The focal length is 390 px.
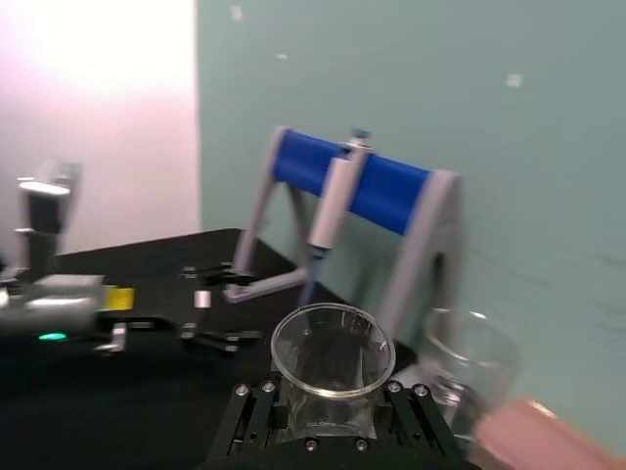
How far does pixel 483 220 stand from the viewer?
0.428 m

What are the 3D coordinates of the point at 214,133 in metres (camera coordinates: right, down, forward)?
(-0.240, -0.254, 0.963)

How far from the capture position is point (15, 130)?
0.822 metres

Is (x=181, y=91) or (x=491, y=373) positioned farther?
(x=181, y=91)

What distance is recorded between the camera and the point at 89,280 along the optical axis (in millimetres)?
351

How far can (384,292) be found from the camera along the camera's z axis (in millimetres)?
574

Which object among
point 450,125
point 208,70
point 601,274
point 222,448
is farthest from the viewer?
point 208,70

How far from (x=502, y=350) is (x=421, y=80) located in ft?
1.047

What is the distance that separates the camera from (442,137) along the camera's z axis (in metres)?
0.453

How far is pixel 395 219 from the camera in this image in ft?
1.300

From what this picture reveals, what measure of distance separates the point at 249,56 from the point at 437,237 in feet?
1.930

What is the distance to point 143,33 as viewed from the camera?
2.910 feet

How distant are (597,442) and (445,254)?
0.734 ft

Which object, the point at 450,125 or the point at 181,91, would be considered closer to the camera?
the point at 450,125

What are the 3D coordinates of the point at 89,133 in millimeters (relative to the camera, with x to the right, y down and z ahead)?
(-522, -240, 902)

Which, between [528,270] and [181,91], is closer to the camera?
[528,270]

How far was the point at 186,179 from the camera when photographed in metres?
1.080

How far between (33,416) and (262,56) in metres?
0.656

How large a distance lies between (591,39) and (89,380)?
601 mm

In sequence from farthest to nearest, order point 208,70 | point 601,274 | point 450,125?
point 208,70 > point 450,125 > point 601,274

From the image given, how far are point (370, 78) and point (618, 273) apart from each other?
36.6cm

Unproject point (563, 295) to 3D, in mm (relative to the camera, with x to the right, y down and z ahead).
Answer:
(248, 59, 373)

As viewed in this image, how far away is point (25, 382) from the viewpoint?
42.5cm
